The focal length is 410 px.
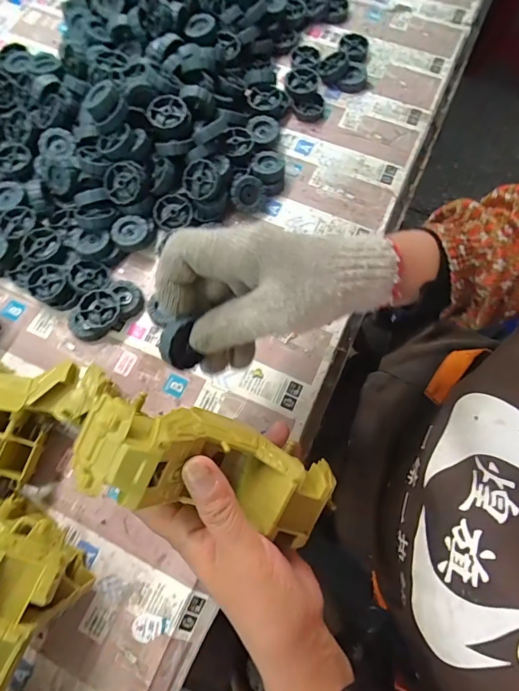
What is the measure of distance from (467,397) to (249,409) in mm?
185

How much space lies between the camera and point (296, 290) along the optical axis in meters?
0.257

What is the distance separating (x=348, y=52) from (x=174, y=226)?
0.315 meters

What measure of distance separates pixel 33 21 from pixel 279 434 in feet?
2.176

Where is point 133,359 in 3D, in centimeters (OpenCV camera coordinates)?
(-12.5, 1.4, 40.2)

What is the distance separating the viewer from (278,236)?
263mm

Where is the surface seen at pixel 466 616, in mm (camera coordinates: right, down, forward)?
(115, 151, 230)

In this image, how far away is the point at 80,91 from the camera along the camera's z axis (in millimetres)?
450

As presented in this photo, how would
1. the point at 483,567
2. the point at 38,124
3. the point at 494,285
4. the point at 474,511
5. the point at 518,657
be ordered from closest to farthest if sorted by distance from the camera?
the point at 518,657 → the point at 483,567 → the point at 474,511 → the point at 494,285 → the point at 38,124

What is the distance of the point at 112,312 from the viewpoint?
39.6 centimetres

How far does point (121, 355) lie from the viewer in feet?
1.328

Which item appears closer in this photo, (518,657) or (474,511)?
(518,657)

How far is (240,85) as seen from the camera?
48.0cm

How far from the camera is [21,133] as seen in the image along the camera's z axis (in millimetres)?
459

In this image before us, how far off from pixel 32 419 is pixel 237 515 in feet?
0.785

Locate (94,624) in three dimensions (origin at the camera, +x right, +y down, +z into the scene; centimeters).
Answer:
(-13.6, 23.0, 33.6)

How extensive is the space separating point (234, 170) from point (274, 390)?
0.811 ft

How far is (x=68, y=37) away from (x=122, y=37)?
0.090 metres

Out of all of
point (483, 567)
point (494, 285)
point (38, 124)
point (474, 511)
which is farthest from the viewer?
point (38, 124)

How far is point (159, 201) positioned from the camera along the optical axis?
1.423 ft

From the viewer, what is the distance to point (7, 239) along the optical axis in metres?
0.422

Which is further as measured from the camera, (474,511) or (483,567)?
(474,511)

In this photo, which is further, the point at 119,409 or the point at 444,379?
the point at 444,379
